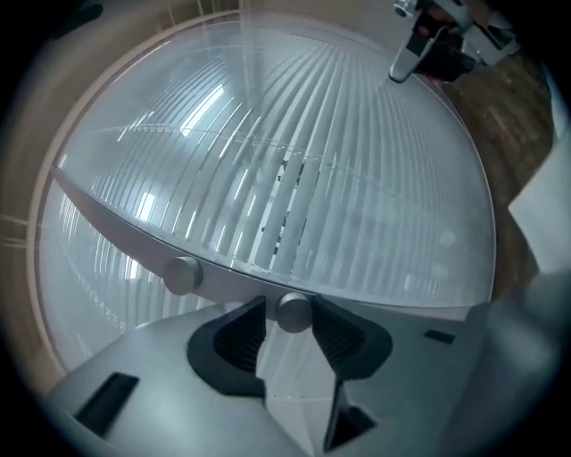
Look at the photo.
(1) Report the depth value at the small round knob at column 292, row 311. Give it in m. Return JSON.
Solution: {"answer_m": 0.100}
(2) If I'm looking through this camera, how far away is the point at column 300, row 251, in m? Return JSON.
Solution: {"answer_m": 0.133}
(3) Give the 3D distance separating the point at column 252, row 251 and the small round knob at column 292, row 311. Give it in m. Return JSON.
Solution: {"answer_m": 0.066}
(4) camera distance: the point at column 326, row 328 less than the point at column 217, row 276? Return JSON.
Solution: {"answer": true}
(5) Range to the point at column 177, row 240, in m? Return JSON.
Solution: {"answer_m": 0.117}
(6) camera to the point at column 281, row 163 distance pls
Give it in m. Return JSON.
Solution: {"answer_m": 0.149}
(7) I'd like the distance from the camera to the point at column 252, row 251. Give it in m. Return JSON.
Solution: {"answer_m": 0.128}
